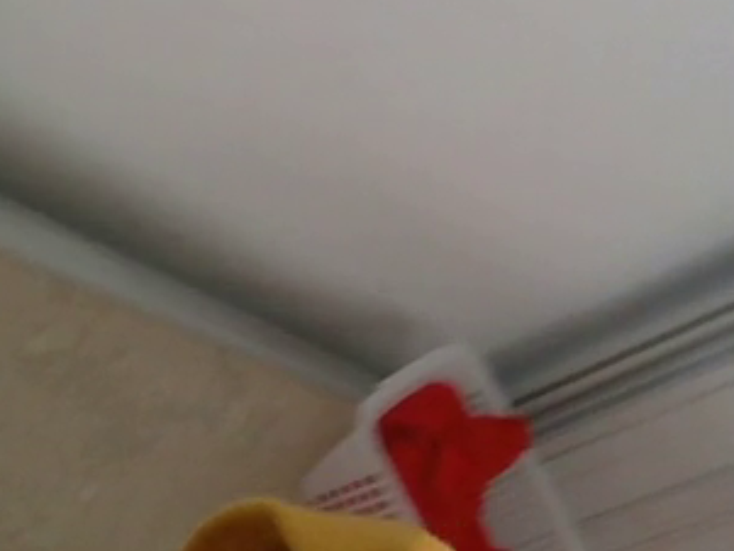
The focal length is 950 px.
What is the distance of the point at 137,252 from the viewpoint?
2.715ft

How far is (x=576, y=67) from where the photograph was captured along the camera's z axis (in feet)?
2.406

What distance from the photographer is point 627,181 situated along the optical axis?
0.867 m

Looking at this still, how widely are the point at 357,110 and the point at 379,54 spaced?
5.8 centimetres

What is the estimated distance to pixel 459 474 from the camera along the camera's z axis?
0.877 meters

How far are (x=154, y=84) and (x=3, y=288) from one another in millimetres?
179

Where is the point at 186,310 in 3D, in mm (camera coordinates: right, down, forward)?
(-149, 29, 775)

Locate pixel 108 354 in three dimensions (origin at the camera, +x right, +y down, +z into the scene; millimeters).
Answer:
(-186, 57, 673)

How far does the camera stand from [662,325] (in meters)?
0.997

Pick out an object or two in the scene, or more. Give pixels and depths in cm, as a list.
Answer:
- basket [557,522]: 92.0 cm
- t-shirt [288,547]: 8.4 cm
- red garment [459,454]: 88.2 cm

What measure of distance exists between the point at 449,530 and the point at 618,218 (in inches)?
12.94

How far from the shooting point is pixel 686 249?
3.221 ft

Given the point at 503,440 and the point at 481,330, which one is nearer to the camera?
the point at 503,440

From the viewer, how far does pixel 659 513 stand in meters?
0.944

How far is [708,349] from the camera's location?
0.970 meters

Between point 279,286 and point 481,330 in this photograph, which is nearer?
point 279,286

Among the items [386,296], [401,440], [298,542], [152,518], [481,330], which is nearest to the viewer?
[298,542]

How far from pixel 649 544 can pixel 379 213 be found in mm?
418
